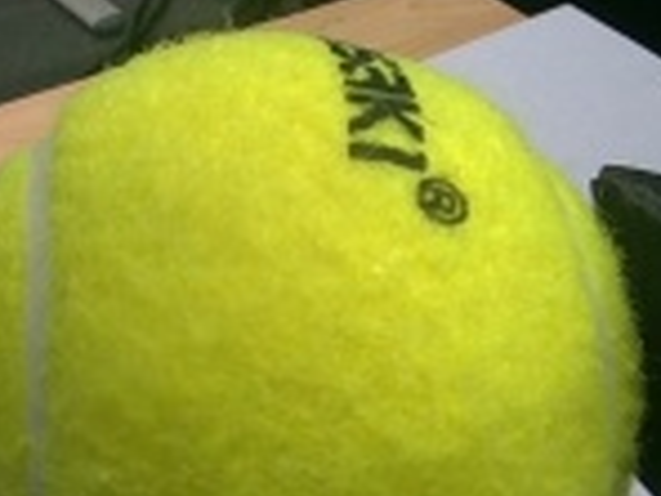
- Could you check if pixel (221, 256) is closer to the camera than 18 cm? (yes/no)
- yes
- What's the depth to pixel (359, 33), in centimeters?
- 63.1 cm, roughly.
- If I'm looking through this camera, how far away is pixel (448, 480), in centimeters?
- Maybe 7.8 cm.
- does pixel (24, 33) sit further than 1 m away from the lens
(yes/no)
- yes
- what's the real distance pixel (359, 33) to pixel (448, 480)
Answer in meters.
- Around 0.574 m, point to point.
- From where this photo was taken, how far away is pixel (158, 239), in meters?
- It's about 0.079 m away.
